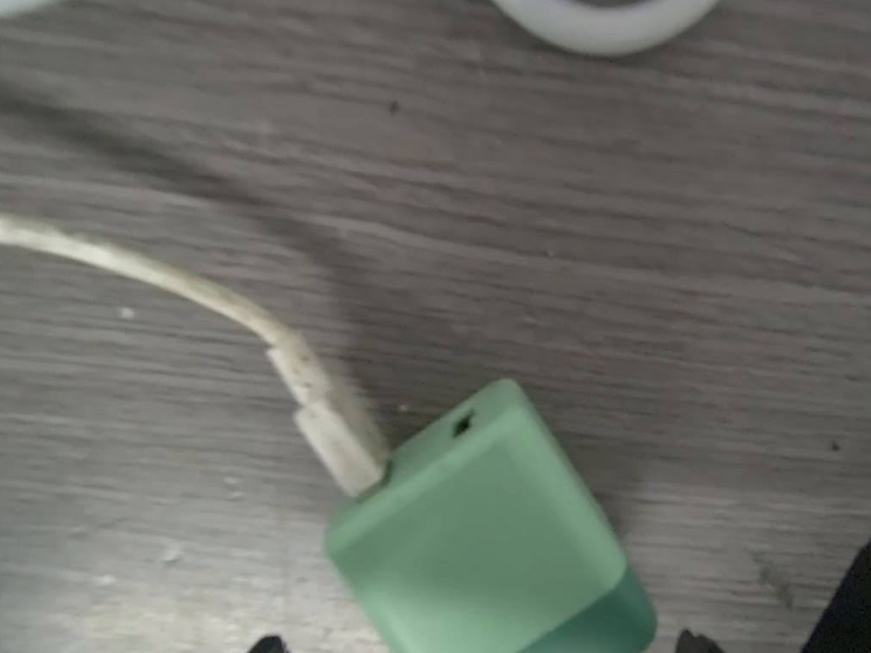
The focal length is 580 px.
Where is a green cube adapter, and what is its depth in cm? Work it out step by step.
Position in the image: (480, 557)
Opposite edges: (385, 638), (595, 499)
Size in the image = √((595 − 385)² + (638 − 499)²) = 252 px
Physical size ≈ 4.0 cm
Depth = focal length × physical size ÷ size in the image = 580 × 4.0 ÷ 252 = 9.2 cm
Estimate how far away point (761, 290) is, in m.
0.111
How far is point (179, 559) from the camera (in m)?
0.116
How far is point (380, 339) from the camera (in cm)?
11.0
